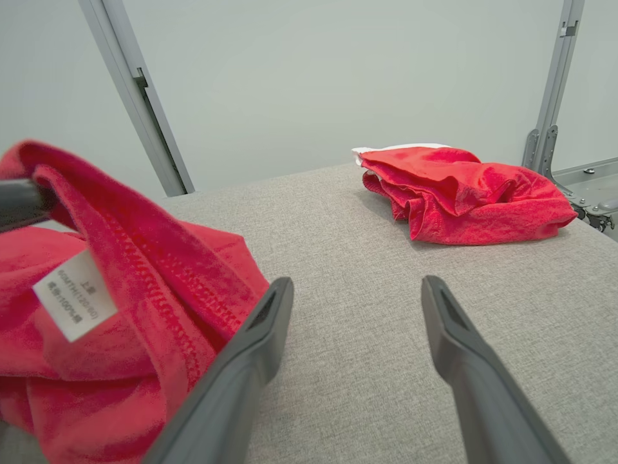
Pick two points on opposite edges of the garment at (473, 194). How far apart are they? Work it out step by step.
Physical size ~ 17.3 cm
Edges: (376, 193), (563, 196)
Size in the image = sqrt((563 - 376)**2 + (196 - 193)**2) = 187 px
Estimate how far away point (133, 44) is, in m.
0.59
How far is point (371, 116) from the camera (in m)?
0.80
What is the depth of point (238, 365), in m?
0.07
